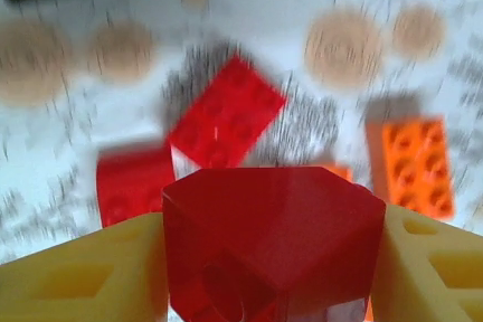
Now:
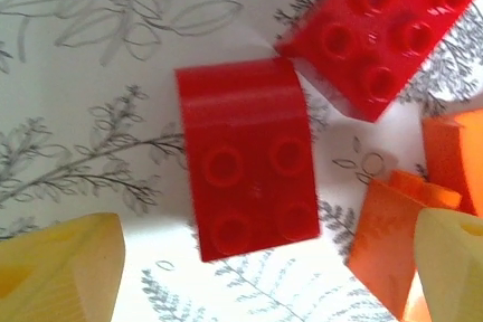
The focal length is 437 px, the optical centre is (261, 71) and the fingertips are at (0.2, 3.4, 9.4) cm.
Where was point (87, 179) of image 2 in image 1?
[48, 225]
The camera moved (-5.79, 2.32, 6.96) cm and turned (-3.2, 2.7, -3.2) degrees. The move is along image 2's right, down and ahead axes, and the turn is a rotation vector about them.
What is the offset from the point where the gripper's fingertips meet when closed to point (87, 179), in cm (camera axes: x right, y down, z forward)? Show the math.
Match in image 1: (48, 225)
Lens distortion: small
With the camera's turn undone = (48, 225) rotated by (3.2, -2.7, 3.2) degrees = (18, 189)
Disparity in x = 18 - 87 = -69 px
Pixels from centre = 18 - 261 = -243 px
Depth = (focal length * move right - pixels from centre * move ahead) / disparity = (437 * (-5.79) - (-243) * 6.96) / (-69) = (-2530.23 - (-1691.28)) / (-69) = -838.95 / (-69) = 12.2 cm
Right of the camera = (x - centre x) * depth / focal length = (87 - 261) * 12.2 / 437 = -4.9 cm
Down from the camera = (y - centre y) * depth / focal length = (179 - 71) * 12.2 / 437 = 3.0 cm
From the fingertips = (right, down, depth) - fingertips = (-4.9, 3.0, 12.2) - (0.2, 3.4, 9.4) = (-5.1, -0.4, 2.8) cm
If I closed now, would that point be between the fingertips? no
